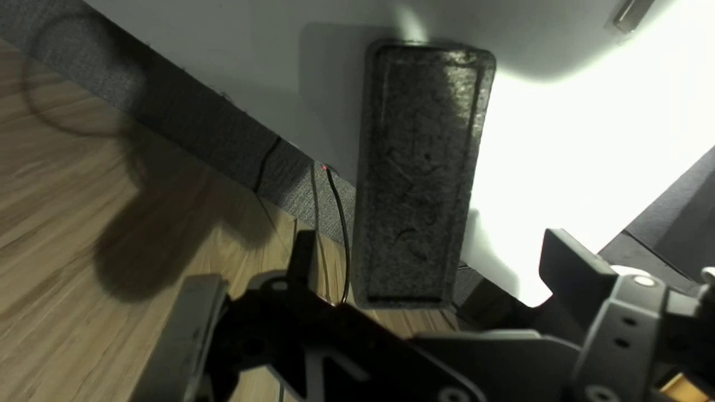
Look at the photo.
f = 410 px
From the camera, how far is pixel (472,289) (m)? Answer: 1.294 m.
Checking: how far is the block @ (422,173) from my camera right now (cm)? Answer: 17.4 cm.
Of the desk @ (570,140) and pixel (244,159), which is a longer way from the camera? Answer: Pixel (244,159).
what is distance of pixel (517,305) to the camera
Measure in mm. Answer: 1324 mm.
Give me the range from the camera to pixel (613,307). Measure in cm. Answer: 9.7 cm.
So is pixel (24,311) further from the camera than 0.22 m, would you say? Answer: Yes.
